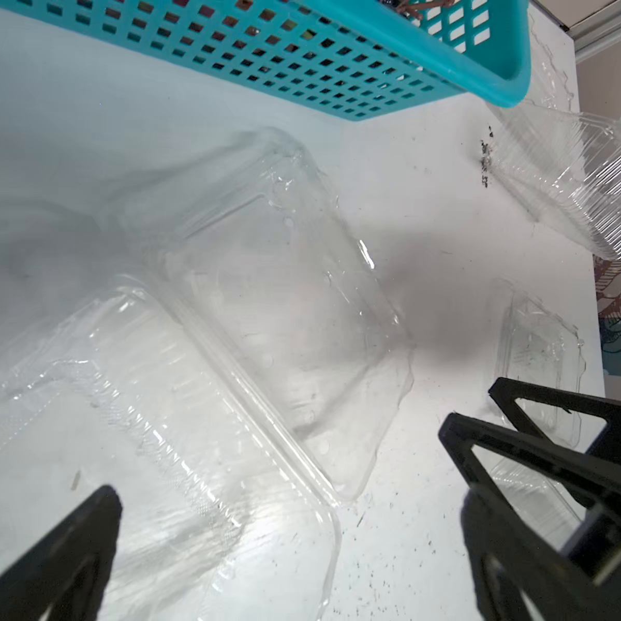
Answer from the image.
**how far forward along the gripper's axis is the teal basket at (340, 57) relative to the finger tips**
0.143 m along the approach axis.

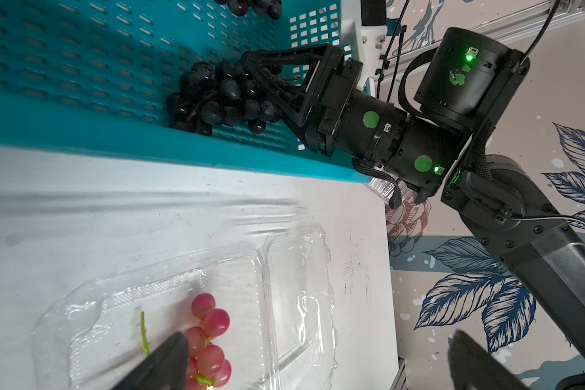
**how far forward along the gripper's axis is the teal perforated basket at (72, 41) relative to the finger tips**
0.124 m along the approach axis.

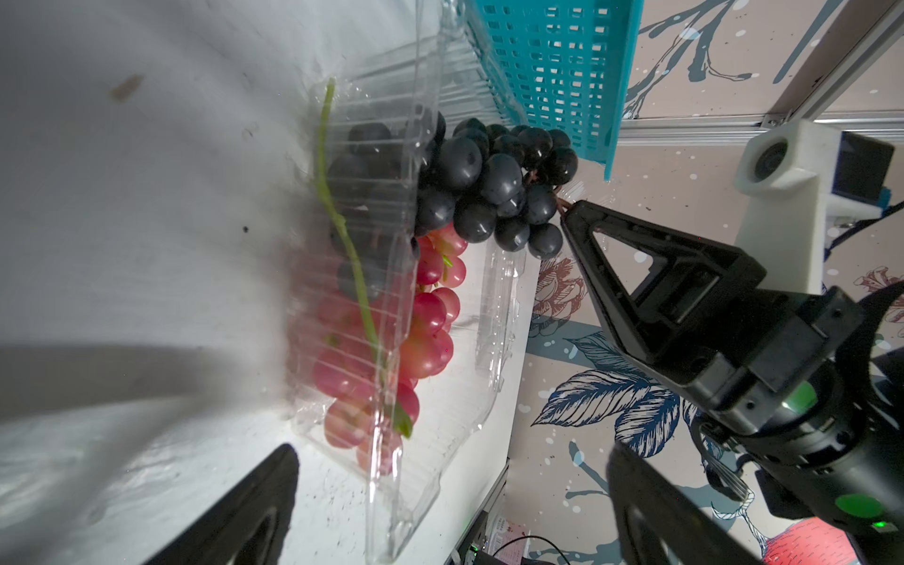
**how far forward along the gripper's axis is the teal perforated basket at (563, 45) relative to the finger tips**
0.179 m along the approach axis.

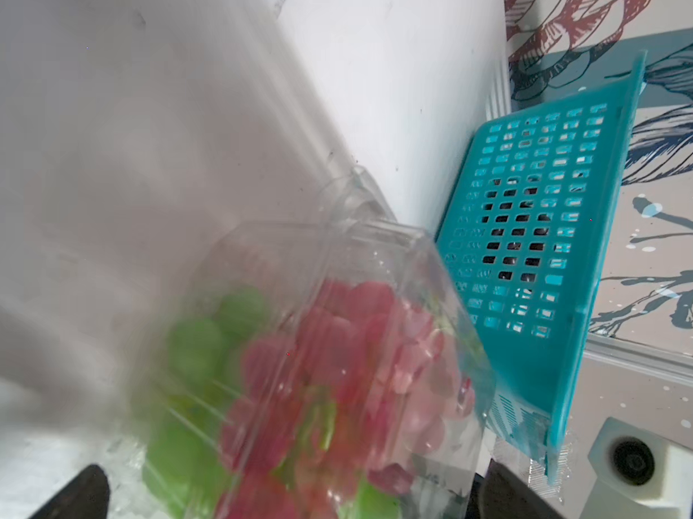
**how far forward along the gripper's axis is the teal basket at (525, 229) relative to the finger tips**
0.173 m along the approach axis.

